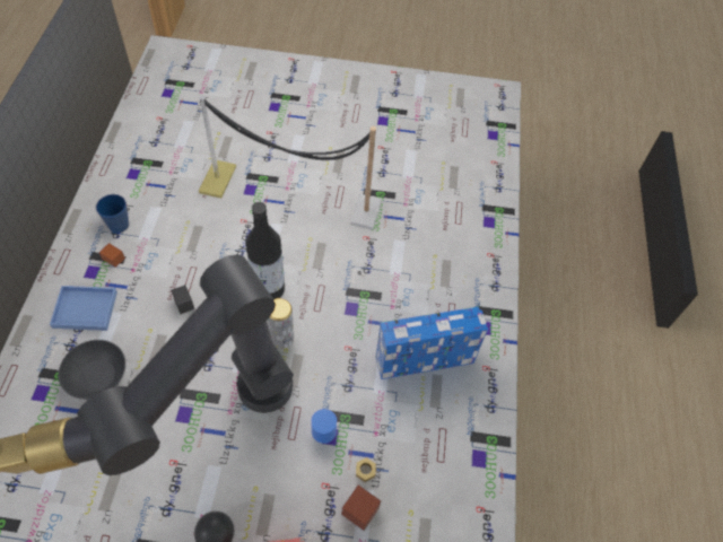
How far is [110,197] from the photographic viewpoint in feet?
5.387

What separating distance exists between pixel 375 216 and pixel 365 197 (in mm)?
64

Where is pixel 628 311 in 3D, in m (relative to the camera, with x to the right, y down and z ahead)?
(0.920, 0.138, 2.385)

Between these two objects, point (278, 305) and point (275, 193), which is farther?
point (275, 193)

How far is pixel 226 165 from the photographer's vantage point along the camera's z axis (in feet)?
5.864

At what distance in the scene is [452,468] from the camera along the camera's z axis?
139.3 centimetres

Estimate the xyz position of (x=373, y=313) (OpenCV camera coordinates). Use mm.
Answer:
(27, 97, 1582)

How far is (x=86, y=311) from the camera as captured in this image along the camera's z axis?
1.547 m

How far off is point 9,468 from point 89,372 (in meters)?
0.463

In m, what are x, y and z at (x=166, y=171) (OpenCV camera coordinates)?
(-0.505, -0.259, 1.787)

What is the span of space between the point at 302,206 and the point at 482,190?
47.2cm

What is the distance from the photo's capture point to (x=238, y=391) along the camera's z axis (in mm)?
1426

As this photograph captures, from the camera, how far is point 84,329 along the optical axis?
1.522 meters

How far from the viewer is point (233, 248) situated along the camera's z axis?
5.453ft

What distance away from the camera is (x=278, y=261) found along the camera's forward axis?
4.835ft

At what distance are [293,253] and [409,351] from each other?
423 mm

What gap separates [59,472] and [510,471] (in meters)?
0.894

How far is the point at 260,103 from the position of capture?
193.9 centimetres

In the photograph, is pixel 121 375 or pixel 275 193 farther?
pixel 275 193

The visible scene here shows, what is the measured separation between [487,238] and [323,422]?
25.31 inches
